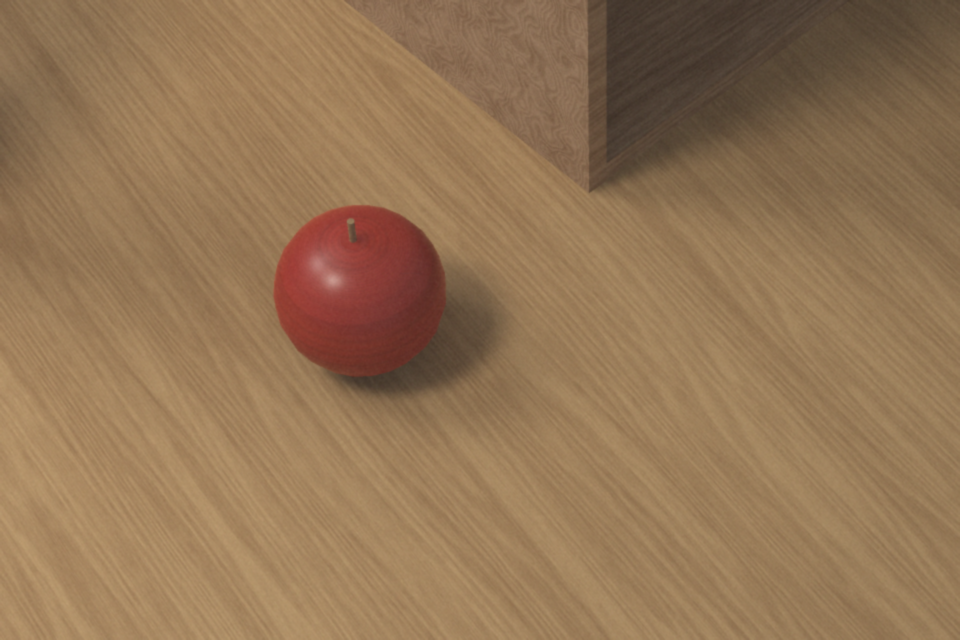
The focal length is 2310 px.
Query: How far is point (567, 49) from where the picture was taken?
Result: about 82.8 cm
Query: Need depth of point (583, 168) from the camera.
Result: about 87.1 cm
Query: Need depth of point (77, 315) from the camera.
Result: about 85.3 cm
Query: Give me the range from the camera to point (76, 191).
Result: about 89.1 cm
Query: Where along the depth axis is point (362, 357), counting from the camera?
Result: about 80.0 cm
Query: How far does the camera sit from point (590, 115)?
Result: about 84.5 cm
